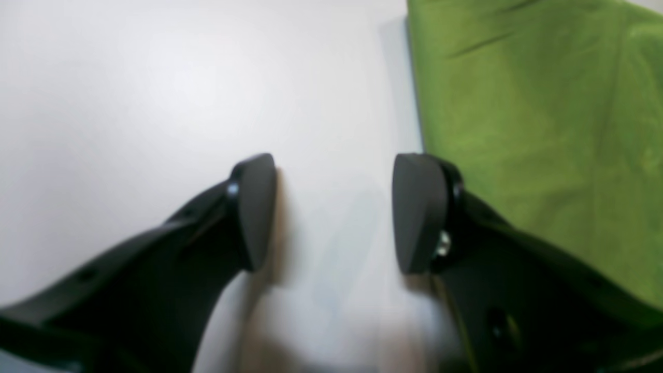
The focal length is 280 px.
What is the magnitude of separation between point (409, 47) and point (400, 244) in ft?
0.277

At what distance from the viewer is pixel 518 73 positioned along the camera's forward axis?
125 millimetres

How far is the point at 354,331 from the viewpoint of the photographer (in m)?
0.113

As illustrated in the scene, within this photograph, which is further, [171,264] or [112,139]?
[112,139]

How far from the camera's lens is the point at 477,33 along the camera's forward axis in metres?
0.124

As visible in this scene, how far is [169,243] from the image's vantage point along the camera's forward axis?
0.202 feet

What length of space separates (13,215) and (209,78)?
0.088m

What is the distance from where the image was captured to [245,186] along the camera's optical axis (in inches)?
3.16

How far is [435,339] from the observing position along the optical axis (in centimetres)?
11.6

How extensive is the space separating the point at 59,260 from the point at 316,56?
12.5 centimetres

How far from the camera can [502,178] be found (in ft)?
0.387

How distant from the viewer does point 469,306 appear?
0.079 meters

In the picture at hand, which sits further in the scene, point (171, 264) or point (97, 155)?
point (97, 155)

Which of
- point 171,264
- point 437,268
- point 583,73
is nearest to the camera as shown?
point 171,264

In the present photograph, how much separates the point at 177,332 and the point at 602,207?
0.562 ft

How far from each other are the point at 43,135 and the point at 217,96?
66mm

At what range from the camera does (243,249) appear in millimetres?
85

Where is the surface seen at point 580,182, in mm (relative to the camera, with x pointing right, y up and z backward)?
(109, 3, -125)

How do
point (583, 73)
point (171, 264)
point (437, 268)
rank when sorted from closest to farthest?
point (171, 264) → point (437, 268) → point (583, 73)

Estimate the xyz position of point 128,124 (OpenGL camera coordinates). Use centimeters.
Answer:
(-8.0, 2.5, -10.7)

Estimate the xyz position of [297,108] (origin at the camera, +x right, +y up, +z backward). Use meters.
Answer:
(-0.016, 0.033, -0.114)

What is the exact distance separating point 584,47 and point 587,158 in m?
0.052

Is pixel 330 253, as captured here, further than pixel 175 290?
Yes
